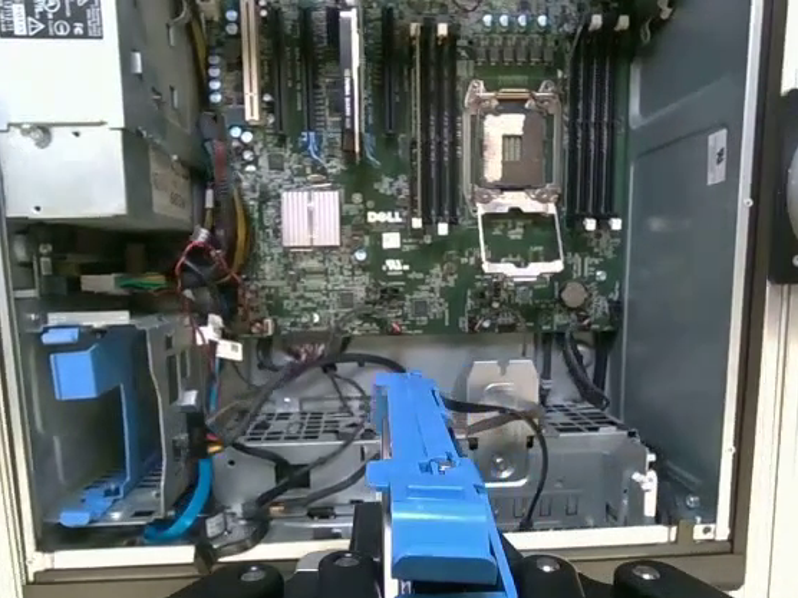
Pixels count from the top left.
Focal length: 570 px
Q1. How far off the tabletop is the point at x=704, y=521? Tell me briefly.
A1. It's 16.7 centimeters up.

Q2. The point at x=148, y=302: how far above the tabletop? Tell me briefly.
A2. It's 7.4 centimeters up.

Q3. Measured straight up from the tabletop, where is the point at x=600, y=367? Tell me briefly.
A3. Its height is 0.0 centimeters.

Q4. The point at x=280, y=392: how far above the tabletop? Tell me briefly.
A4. Its height is 0.0 centimeters.

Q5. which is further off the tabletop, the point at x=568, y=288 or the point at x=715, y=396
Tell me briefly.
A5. The point at x=715, y=396 is higher.

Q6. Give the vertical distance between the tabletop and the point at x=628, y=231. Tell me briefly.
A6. Its height is 2.8 centimeters.

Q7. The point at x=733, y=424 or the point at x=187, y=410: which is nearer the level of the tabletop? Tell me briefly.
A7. The point at x=187, y=410 is lower.

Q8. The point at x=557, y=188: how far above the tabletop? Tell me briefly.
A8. It's 2.4 centimeters up.

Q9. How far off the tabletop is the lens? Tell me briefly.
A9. It's 47.4 centimeters up.

